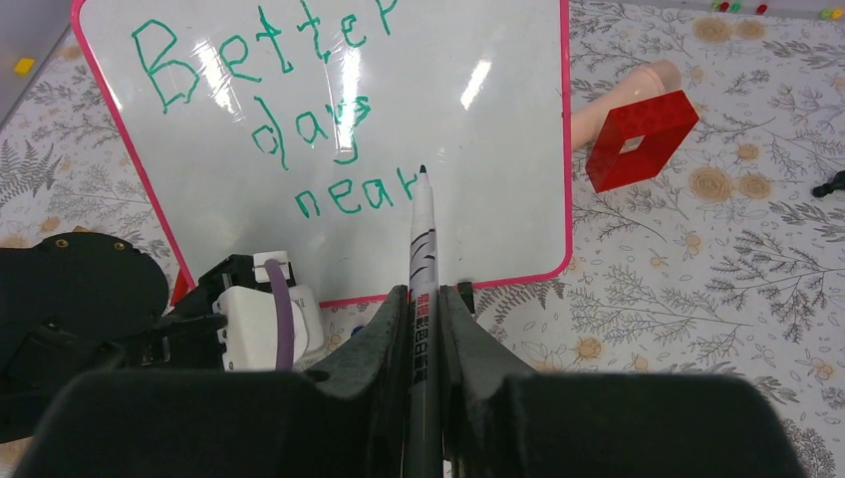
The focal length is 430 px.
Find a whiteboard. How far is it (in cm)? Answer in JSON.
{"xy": [289, 102], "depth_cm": 32.5}
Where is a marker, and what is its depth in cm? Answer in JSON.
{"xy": [423, 452], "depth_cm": 9.3}
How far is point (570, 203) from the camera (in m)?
0.356
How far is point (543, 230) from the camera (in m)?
0.367
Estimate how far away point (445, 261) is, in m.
0.382
